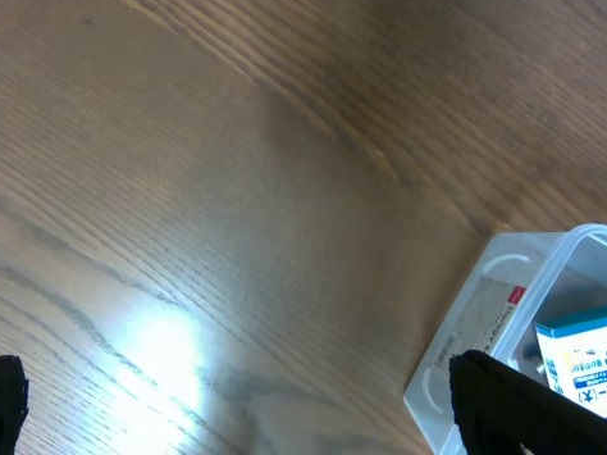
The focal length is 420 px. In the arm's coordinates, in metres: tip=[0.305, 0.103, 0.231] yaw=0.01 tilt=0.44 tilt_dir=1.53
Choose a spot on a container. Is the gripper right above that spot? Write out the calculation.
Container: pixel (547, 274)
Spot straight below the gripper: (243, 262)
Gap right in the picture ≈ 0.181 m
Gap up in the picture ≈ 0.004 m
Picture right, in the arm's axes = (cos(yaw), sin(yaw)) = (cos(0.01), sin(0.01)) = (1.000, 0.010)
Picture up, in the arm's axes = (-sin(yaw), cos(yaw)) = (-0.010, 1.000)
Move = gap right × picture right + gap up × picture up = 0.181 × (1.000, 0.010) + 0.004 × (-0.010, 1.000) = (0.181, 0.006) m
New position = tip + move = (0.305, 0.103) + (0.181, 0.006) = (0.486, 0.109) m
Distance to move = √(0.181² + 0.006²) = 0.181 m
Lined up (within 0.02 m)? 0.181 ≥ 0.02, so no
